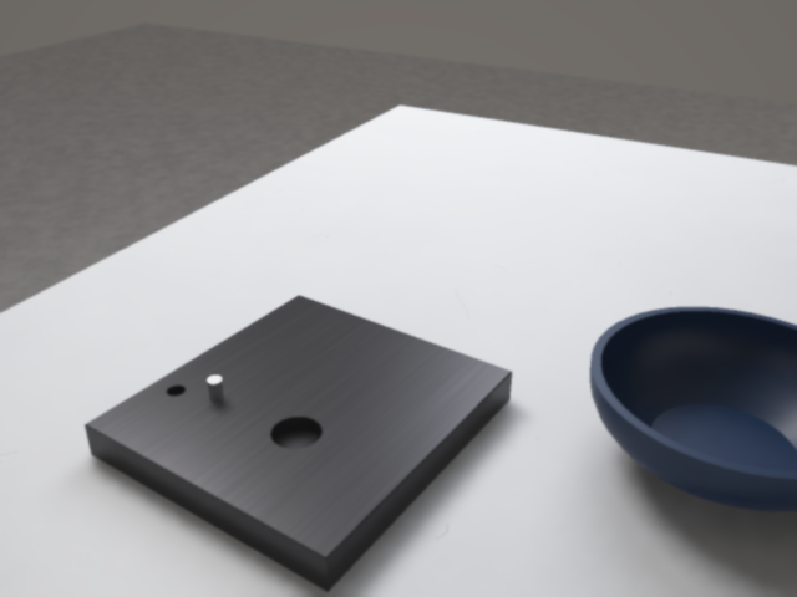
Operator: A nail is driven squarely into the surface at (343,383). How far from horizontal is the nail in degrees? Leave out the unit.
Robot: 90
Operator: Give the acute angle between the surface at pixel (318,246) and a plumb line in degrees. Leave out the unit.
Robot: 90
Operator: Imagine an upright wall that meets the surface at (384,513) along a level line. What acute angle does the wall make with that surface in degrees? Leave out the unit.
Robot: 0
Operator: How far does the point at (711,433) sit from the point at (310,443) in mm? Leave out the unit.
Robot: 179
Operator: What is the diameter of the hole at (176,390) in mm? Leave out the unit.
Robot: 9
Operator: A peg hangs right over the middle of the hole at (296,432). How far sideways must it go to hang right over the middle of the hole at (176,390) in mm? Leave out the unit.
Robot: 65
